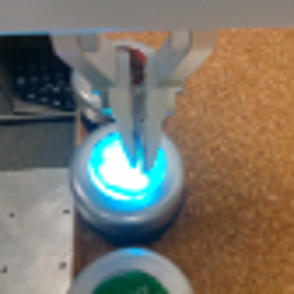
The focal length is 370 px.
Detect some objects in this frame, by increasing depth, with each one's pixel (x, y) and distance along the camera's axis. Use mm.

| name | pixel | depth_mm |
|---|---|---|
| glowing blue push button | [110, 169] | 206 |
| perforated metal plate | [36, 208] | 711 |

